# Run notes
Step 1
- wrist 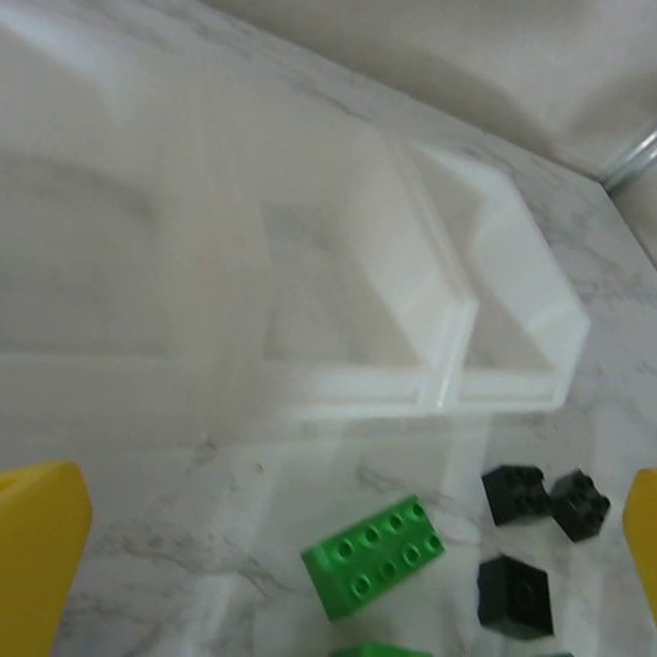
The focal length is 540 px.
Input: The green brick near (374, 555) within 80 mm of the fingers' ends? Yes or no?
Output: no
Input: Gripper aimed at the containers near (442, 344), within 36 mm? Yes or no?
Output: no
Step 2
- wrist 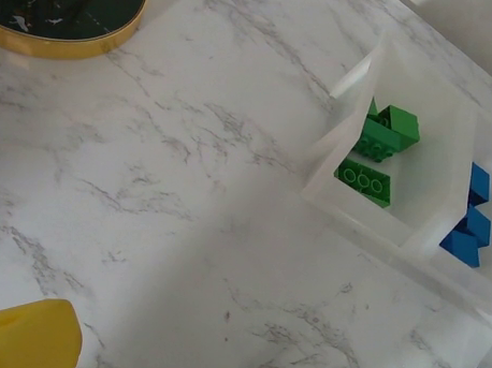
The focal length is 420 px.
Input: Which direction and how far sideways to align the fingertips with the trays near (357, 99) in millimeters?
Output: right by 56
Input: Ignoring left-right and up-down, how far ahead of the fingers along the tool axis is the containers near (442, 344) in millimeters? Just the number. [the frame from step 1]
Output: 178
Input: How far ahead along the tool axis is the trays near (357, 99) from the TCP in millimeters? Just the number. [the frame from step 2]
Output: 289
